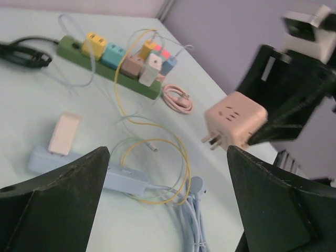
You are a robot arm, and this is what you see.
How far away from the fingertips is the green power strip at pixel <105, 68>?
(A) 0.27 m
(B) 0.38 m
B
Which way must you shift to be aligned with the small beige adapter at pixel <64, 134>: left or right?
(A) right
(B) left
B
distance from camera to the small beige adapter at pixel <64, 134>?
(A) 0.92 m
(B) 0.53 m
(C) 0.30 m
C
